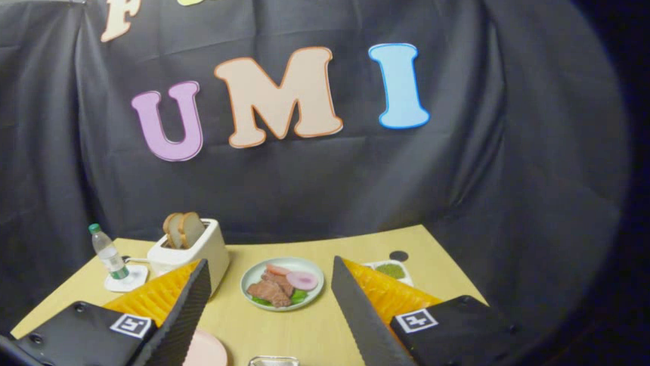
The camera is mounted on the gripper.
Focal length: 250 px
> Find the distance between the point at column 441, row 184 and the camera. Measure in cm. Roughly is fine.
approximately 77 cm
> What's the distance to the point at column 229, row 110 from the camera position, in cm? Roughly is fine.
approximately 68 cm
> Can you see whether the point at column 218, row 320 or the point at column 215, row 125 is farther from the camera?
the point at column 215, row 125
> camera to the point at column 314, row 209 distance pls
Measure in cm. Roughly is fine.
approximately 80 cm
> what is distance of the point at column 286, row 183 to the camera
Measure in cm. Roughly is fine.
approximately 77 cm
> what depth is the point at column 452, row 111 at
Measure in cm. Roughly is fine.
approximately 69 cm
